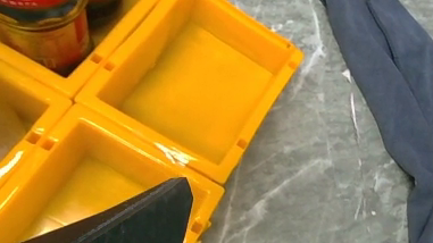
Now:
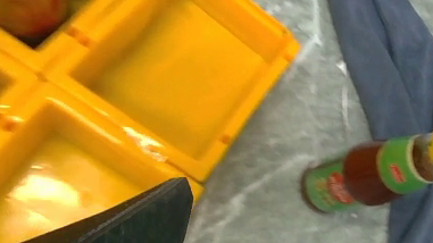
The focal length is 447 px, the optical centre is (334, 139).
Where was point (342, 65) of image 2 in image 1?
[346, 72]
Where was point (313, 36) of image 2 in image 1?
[316, 49]
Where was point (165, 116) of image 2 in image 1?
[185, 133]
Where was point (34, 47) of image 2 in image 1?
[65, 76]
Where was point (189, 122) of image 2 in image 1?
[207, 136]
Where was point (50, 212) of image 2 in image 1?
hidden
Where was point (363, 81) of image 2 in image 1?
[368, 85]
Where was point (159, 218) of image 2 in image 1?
on the gripper
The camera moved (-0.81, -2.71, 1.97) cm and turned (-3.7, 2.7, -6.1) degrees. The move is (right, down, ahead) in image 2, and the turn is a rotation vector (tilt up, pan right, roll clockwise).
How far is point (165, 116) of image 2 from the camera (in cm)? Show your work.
Same point in image 1: (185, 133)
Lens distortion: small
Without the rotation = (185, 133) rotated by (3.7, -2.7, 6.1) degrees = (164, 86)
Disparity in y = 86 - 116 = -30 px
Pixels from centre = 86 - 139 = -53 px
Depth = (focal length * move down - pixels from centre * move ahead) / disparity = (447 * (-2.71) - (-53) * 1.97) / (-30) = (-1211.37 - (-104.41)) / (-30) = -1106.96 / (-30) = 36.9 cm
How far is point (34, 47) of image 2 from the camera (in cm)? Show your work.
Same point in image 1: (65, 76)
Lens distortion: too large to triangulate
Estimated depth ~ 31.4 cm
